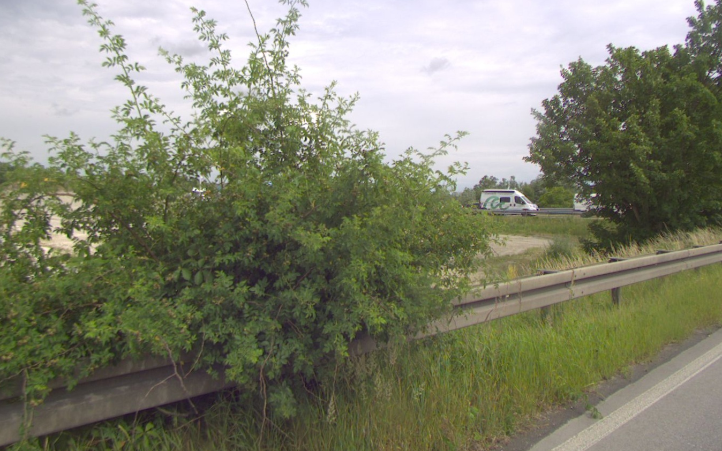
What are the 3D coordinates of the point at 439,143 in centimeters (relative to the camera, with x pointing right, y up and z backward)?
(44, 45, -307)

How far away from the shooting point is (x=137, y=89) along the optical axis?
9.16 ft

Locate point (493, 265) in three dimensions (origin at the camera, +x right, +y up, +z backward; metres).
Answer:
(5.88, -1.71, -24.74)

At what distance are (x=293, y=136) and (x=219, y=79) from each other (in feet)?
2.08

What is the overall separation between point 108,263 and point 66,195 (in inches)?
19.3

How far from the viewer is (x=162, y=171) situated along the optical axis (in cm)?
252

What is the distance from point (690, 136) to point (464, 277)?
8925 mm

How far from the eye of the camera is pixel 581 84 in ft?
73.1

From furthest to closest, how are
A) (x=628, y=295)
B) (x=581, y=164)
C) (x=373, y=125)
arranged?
(x=581, y=164)
(x=628, y=295)
(x=373, y=125)

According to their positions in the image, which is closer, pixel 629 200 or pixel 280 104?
pixel 280 104

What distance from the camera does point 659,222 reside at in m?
21.9

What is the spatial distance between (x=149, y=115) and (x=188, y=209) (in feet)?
1.86

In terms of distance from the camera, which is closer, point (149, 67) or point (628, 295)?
point (149, 67)

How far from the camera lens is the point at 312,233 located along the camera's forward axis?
261 centimetres

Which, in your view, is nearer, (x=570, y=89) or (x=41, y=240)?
(x=41, y=240)

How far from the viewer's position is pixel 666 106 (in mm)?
20833

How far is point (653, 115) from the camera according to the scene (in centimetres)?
1942

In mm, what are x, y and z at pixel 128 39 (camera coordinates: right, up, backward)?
(-1240, 951, -2697)

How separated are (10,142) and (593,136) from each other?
21.4 m

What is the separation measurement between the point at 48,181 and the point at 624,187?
76.7ft

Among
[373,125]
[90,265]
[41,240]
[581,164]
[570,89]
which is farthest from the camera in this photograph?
[570,89]

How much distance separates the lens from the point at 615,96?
67.0 ft

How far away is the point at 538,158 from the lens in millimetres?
22852
